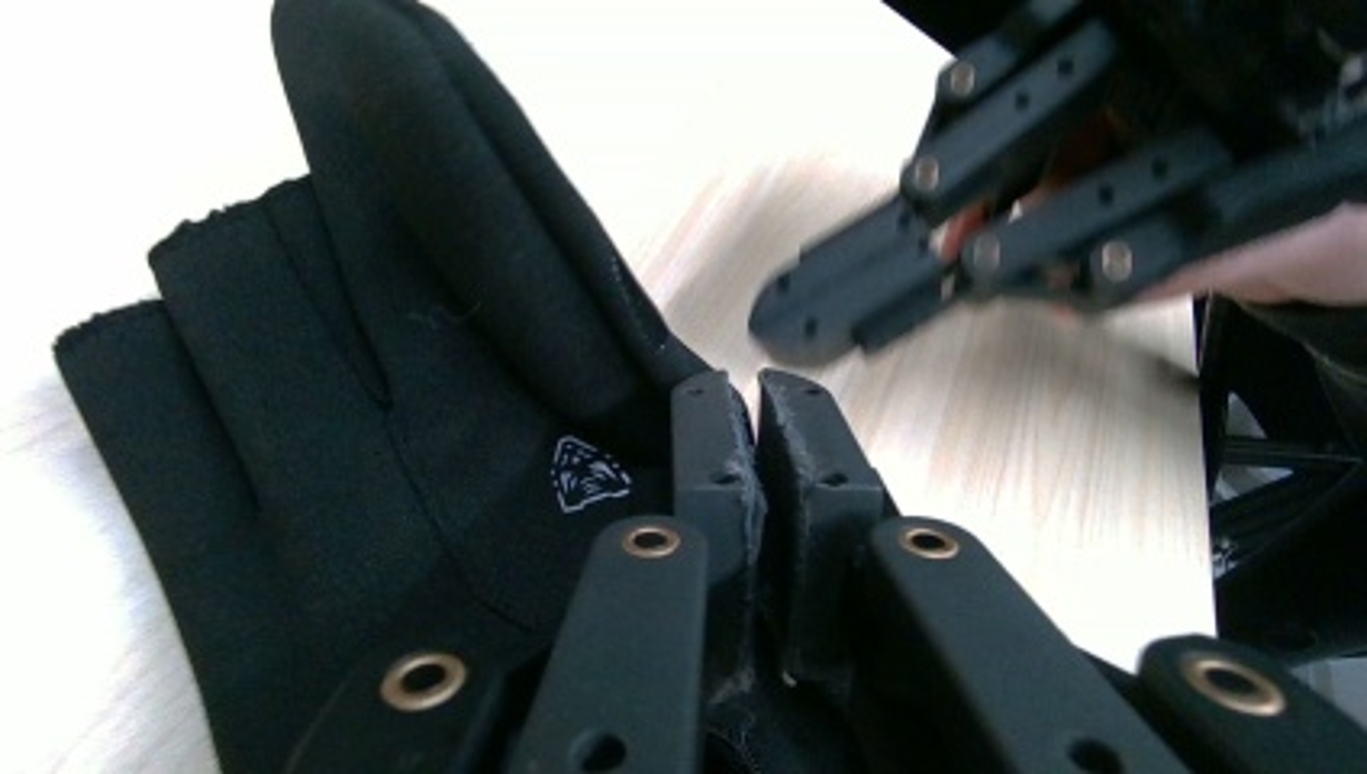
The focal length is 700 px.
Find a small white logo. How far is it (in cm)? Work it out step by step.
Location: (591, 478)
Edge pixels: (578, 439), (597, 498)
Size in pixels = √((597 - 578)² + (498 - 439)²) = 62 px
Actual size ≈ 1.4 cm
Distance from the camera = focal length × actual size / size in pixels = 700 × 1.4 / 62 = 15.8 cm
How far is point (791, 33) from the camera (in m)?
0.305
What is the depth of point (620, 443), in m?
0.153
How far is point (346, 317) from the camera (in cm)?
14.1
